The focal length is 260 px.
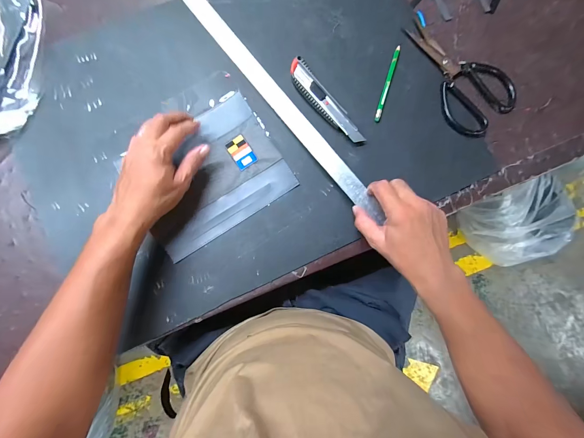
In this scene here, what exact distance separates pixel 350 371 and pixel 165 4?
61.0 centimetres

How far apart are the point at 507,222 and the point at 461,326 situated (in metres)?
0.976

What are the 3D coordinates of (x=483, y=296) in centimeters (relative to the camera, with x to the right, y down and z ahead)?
(88.0, 35.8, 121.0)

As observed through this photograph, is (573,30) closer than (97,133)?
No

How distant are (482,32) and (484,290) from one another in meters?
1.138

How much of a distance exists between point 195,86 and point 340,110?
23.2cm

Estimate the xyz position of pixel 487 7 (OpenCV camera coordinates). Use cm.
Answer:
(34.7, -37.7, 46.9)

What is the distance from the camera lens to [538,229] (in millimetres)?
1021

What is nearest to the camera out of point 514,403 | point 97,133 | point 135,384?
point 514,403

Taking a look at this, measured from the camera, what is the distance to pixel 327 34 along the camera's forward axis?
434mm

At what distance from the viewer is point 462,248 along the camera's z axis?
1.225 metres

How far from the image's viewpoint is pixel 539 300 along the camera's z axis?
4.022 feet

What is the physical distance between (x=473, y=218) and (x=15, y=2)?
1.433 m

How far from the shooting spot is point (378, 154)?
42.8 centimetres

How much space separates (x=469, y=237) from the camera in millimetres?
1167

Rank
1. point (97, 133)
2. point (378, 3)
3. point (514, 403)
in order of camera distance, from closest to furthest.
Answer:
point (514, 403)
point (97, 133)
point (378, 3)

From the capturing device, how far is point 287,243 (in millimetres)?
400

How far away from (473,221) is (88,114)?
132.4 centimetres

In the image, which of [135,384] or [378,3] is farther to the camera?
[135,384]

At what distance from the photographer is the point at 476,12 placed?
0.466 meters

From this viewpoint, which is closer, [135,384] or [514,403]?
[514,403]

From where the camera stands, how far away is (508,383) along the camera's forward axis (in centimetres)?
29.3

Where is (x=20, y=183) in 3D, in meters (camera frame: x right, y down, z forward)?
(-0.399, -0.052, 0.388)
